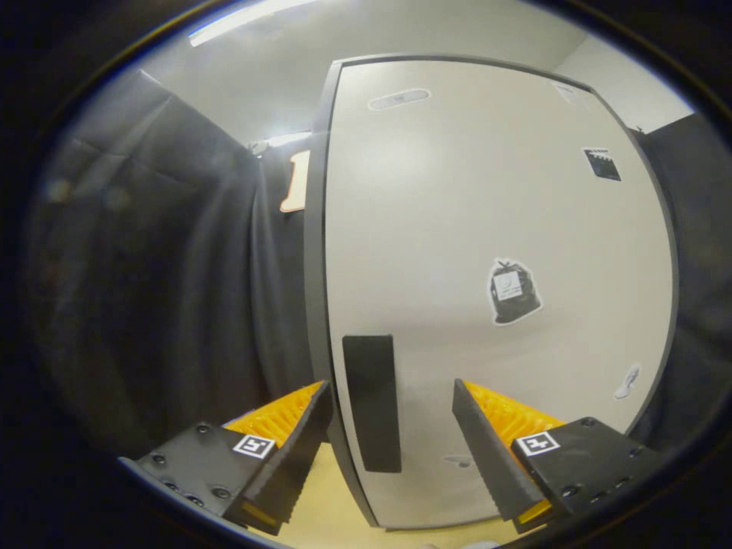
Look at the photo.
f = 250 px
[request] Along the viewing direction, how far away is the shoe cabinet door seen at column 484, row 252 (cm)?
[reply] 15.5 cm
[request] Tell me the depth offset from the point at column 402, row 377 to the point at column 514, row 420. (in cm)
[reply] -8.5 cm
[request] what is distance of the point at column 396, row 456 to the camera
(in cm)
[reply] 14.2 cm
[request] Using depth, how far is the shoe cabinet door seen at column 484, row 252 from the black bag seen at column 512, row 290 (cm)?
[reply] 3.7 cm
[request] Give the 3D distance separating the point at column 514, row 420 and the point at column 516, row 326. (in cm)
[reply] 8.6 cm
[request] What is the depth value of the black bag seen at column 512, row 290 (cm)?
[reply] 14.8 cm
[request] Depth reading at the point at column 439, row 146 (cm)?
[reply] 16.7 cm
